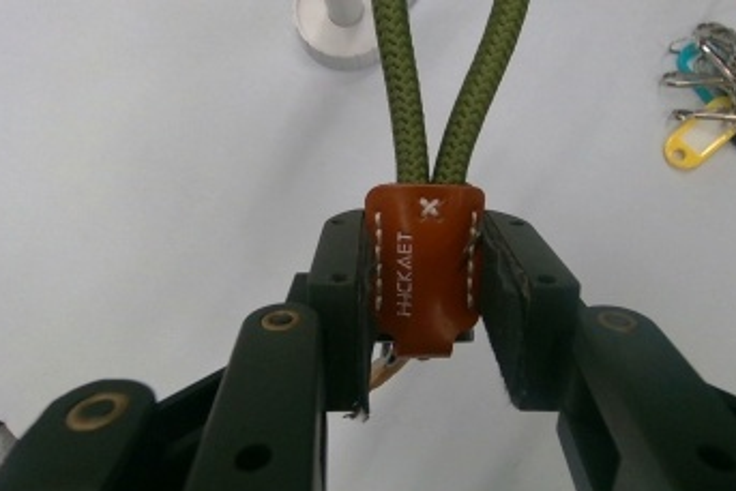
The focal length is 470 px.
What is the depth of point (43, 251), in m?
0.266
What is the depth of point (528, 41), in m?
0.265
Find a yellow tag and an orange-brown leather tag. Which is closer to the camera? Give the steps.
Yellow tag: at (696, 140), depth ≈ 25.7 cm
Orange-brown leather tag: at (423, 217), depth ≈ 10.1 cm
Depths: 10.1 < 25.7
Closer: orange-brown leather tag
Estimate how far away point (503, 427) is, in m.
0.257
